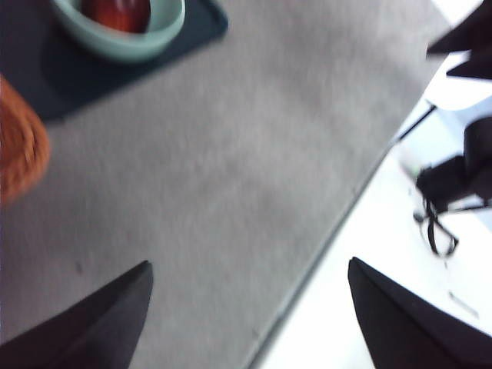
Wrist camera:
> Regarding the picture, is the apple down or up from the dark tray at [57, 76]?
Up.
> Is the teal bowl at [115, 45] situated within 0.16 m of the tips of the gripper's fingers, straight-line?
No.
> What direction should the gripper shift laterally to get closer to the apple?
Left.
> Does the gripper lie to the right of the dark tray at [57, 76] in the frame?
Yes.
> Suppose the gripper extends 0.5 m forward. Do the fingertips end up short of the point level with the apple?
No.
